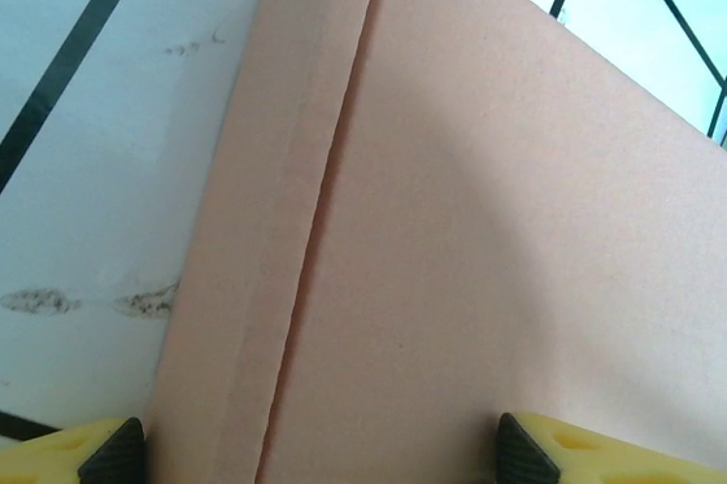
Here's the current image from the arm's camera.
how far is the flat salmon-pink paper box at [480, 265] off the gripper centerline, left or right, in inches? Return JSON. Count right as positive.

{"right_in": 1}

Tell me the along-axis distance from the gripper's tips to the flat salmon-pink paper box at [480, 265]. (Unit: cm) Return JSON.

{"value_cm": 1}

